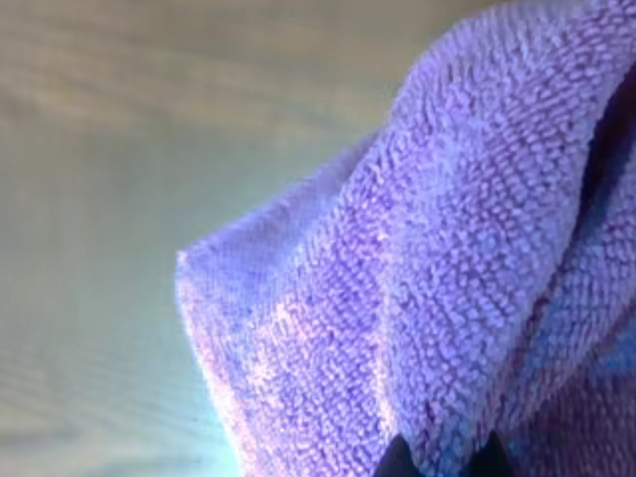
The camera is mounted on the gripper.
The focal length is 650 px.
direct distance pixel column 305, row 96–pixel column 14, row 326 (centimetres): 23.1
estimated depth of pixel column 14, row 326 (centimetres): 40.7
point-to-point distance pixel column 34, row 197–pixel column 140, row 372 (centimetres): 10.9
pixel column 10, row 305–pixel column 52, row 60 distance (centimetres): 14.4
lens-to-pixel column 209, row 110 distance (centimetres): 31.7
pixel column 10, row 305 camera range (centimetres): 40.5
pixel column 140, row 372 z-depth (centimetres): 37.2
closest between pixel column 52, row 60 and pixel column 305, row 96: pixel column 305, row 96
